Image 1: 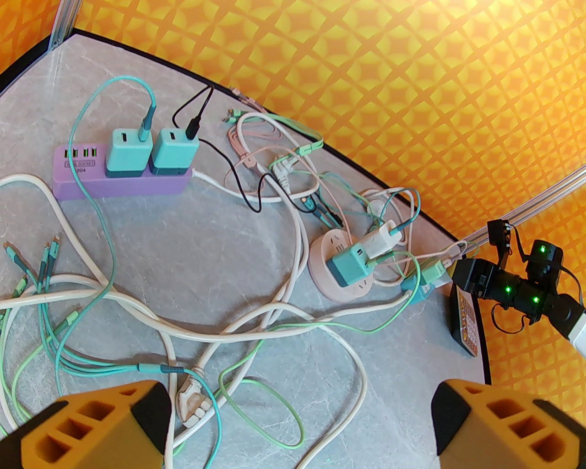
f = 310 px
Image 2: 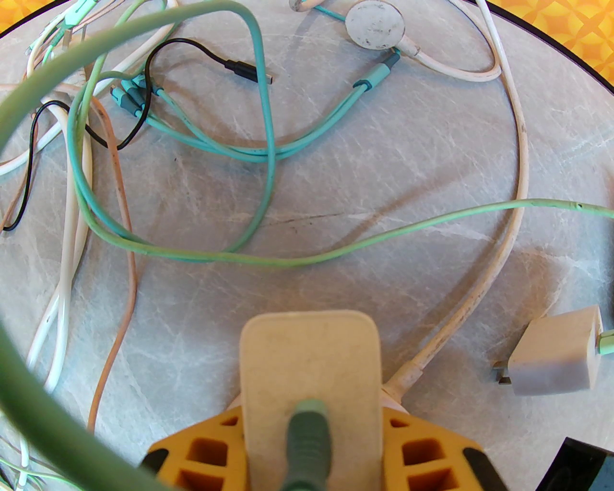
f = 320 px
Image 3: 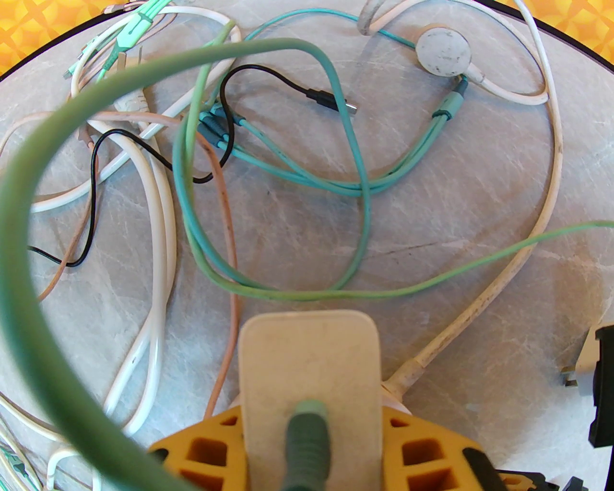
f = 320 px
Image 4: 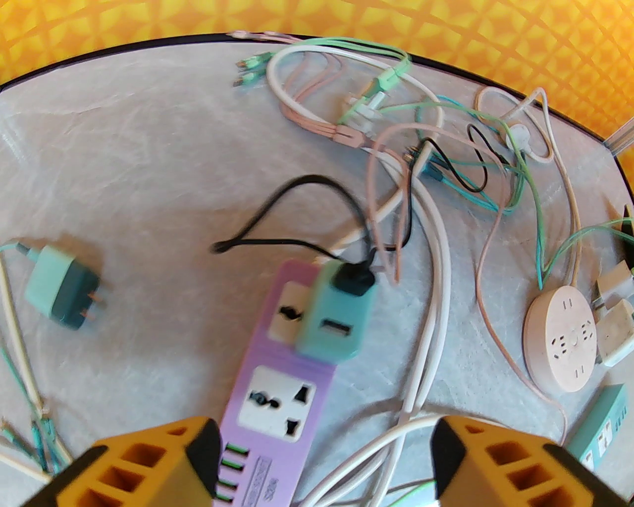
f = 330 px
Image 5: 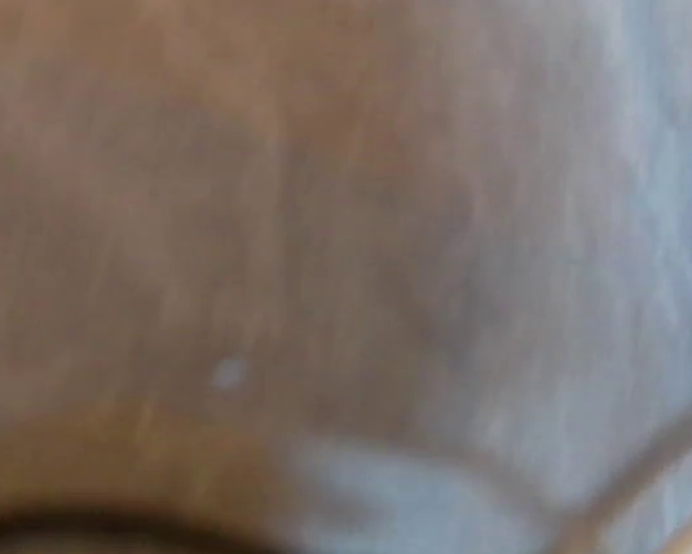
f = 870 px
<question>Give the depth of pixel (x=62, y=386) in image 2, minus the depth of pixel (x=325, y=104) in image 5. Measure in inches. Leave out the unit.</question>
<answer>1.1</answer>
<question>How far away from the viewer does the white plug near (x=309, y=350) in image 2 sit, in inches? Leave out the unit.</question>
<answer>2.7</answer>
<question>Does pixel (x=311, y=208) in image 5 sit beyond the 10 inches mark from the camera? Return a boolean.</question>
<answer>False</answer>
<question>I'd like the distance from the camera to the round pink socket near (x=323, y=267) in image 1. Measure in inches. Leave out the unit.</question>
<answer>15.1</answer>
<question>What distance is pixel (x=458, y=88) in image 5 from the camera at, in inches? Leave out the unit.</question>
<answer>4.5</answer>
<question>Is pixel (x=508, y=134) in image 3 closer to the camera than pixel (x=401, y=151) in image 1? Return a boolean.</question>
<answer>True</answer>
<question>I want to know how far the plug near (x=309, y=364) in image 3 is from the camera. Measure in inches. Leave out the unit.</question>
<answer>2.6</answer>
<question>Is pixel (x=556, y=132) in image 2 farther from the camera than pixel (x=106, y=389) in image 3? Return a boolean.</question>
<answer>True</answer>
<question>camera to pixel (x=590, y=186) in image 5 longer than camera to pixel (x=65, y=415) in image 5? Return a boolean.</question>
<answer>True</answer>
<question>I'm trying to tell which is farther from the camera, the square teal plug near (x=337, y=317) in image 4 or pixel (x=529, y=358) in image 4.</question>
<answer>pixel (x=529, y=358) in image 4</answer>
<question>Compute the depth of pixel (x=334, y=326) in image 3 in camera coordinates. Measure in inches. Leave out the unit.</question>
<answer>2.7</answer>
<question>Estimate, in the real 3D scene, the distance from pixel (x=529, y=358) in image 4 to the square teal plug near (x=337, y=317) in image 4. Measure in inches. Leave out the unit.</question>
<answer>8.2</answer>
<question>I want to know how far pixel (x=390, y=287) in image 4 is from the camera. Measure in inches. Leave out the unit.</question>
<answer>9.1</answer>
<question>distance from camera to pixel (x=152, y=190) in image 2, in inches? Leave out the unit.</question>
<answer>5.9</answer>
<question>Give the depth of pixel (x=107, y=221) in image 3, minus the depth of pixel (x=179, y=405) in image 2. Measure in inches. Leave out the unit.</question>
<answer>1.0</answer>
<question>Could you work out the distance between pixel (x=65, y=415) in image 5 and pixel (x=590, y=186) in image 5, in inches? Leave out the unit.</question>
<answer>3.3</answer>
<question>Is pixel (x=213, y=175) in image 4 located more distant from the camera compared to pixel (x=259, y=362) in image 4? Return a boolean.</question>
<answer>True</answer>
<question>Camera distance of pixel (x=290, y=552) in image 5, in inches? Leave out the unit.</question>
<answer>4.2</answer>
